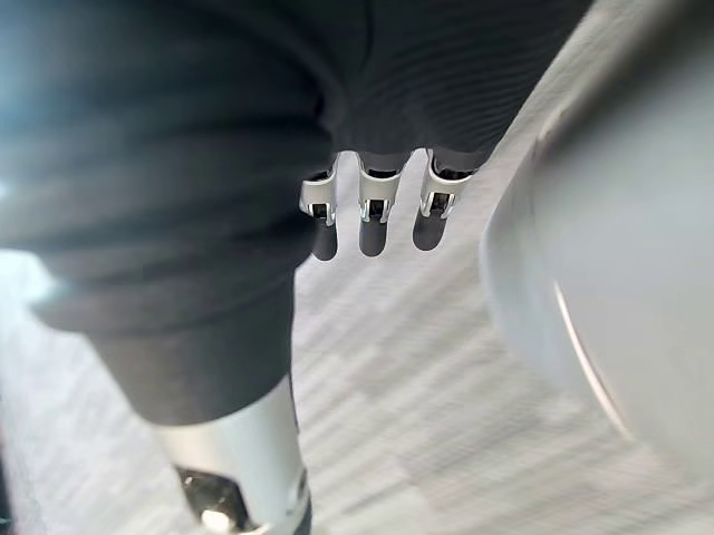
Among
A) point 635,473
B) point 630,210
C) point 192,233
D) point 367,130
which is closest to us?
point 192,233

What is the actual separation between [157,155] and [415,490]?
766mm

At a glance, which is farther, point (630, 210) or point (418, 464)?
point (418, 464)

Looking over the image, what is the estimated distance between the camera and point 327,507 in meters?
0.777

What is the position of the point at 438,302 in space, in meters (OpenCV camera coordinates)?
(0.165, 0.040, 0.621)

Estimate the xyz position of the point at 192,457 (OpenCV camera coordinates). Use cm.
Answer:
(-2.8, 3.2, 6.0)

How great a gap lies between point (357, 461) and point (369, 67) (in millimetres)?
794

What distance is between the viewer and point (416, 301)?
644 millimetres

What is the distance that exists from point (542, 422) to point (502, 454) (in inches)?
3.52

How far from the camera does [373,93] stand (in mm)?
71

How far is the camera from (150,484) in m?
1.210

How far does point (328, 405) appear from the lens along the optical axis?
765mm

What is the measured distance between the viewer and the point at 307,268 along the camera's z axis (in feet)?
2.570

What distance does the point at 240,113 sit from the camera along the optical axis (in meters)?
0.044

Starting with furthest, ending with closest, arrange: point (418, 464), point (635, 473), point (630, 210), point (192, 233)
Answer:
point (418, 464) → point (635, 473) → point (630, 210) → point (192, 233)

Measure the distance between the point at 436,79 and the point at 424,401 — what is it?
646 mm

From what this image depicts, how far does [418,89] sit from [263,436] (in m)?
0.079

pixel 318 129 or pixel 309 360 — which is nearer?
pixel 318 129

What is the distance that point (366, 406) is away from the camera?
0.713 m

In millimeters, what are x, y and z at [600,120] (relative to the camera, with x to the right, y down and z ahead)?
(146, -93, 195)

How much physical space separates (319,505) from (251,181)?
91.9cm

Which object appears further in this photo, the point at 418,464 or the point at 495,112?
the point at 418,464

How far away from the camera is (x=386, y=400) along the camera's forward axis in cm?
68.7
